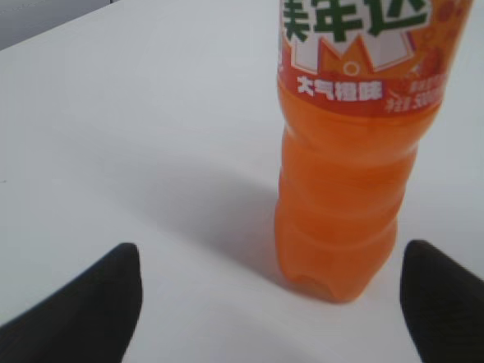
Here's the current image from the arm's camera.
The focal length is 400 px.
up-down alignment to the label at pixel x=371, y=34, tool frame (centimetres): up by 6.6
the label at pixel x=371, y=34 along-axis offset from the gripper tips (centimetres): 1.3
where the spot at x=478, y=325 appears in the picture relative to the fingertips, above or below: below
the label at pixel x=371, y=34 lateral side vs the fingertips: right
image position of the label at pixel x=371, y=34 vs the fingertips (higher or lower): higher
